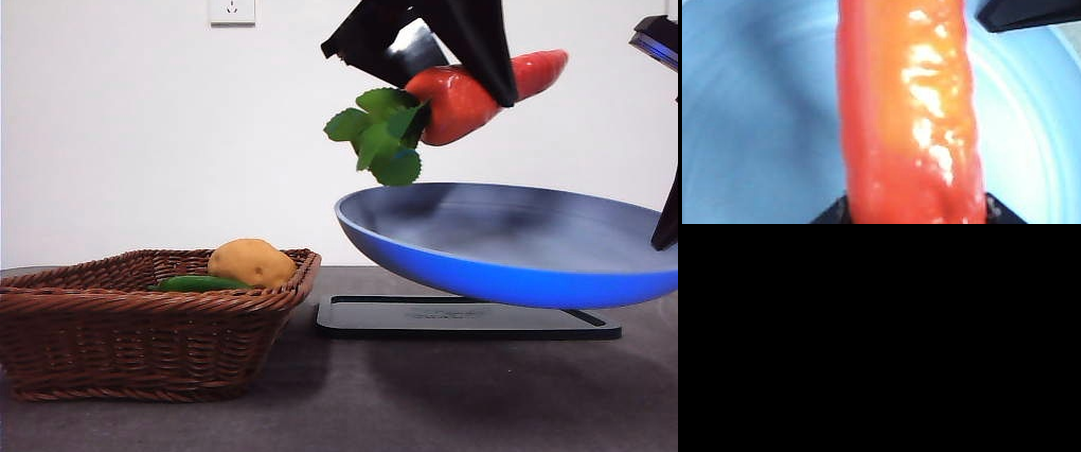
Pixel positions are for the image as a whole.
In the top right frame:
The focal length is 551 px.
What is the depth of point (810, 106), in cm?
23.9
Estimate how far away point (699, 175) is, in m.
0.21
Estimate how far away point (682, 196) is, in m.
0.21
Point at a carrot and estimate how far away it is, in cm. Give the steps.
Location: (910, 112)
Opposite edges: (838, 102), (973, 98)
Size in the image = sqrt((973 - 838)**2 + (102 - 98)**2) = 135 px
Real size ~ 2.9 cm
Distance = focal length * real size / size in the image = 551 * 2.9 / 135 = 11.8 cm
